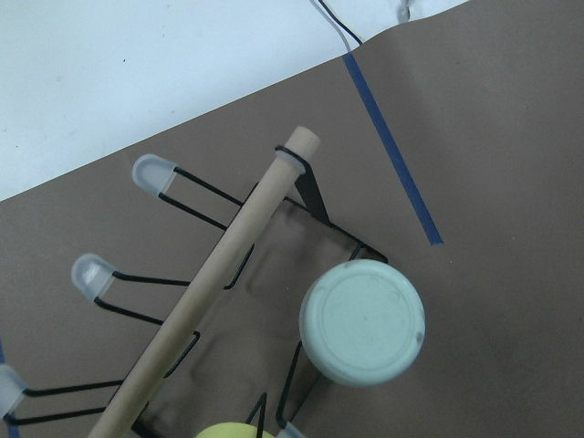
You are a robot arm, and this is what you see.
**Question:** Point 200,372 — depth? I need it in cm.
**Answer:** ~36 cm

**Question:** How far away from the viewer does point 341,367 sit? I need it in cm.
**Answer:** ~20 cm

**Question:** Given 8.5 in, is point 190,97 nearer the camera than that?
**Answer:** no

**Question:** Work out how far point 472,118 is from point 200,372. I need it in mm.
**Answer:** ~324 mm

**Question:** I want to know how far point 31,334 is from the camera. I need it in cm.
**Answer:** ~39 cm

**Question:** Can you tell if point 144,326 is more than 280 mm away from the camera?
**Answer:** yes

